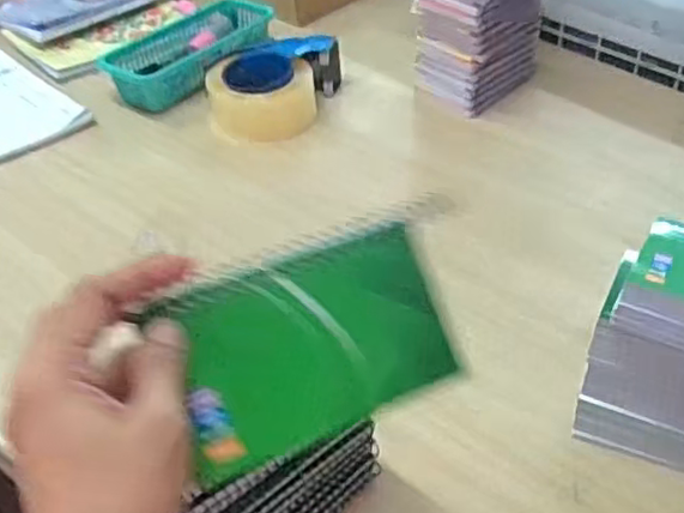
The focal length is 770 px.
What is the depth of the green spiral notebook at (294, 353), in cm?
34.0
